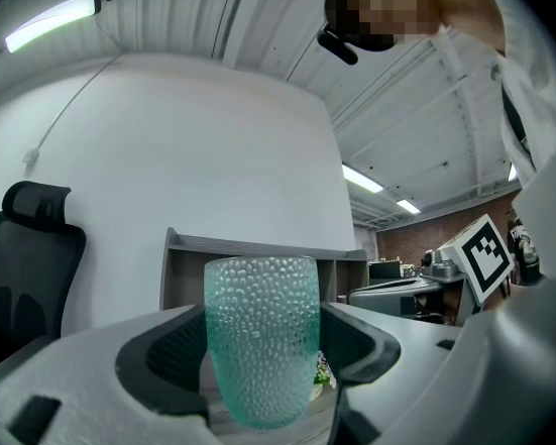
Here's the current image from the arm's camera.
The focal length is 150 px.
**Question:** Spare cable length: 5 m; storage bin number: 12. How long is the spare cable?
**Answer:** 5 m

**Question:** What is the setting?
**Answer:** It is an indoor workspace with white walls and a high white ceiling with strip lights.

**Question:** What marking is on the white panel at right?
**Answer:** It has a black-and-white square marker pattern, like a fiducial tag.

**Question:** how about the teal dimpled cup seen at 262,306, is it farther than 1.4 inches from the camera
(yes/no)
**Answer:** Yes.

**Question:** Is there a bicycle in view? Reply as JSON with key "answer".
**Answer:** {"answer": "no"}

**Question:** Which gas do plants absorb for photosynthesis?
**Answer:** Carbon dioxide

